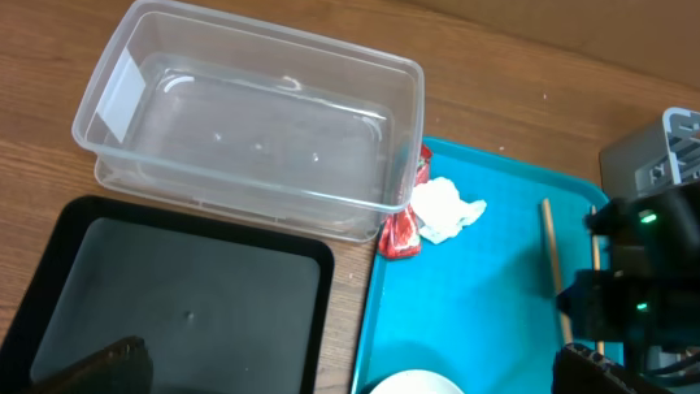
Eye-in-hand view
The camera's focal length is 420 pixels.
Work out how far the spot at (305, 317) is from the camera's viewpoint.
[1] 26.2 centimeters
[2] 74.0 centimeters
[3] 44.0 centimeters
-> 3
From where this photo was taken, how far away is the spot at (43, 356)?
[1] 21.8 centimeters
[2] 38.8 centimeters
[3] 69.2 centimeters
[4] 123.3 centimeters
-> 2
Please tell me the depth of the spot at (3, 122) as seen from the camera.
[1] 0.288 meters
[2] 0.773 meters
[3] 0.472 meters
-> 3
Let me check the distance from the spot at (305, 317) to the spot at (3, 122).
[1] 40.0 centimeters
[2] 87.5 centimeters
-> 1
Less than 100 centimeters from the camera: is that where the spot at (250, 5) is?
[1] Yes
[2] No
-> 1
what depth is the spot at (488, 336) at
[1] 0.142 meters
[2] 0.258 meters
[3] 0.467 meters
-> 3
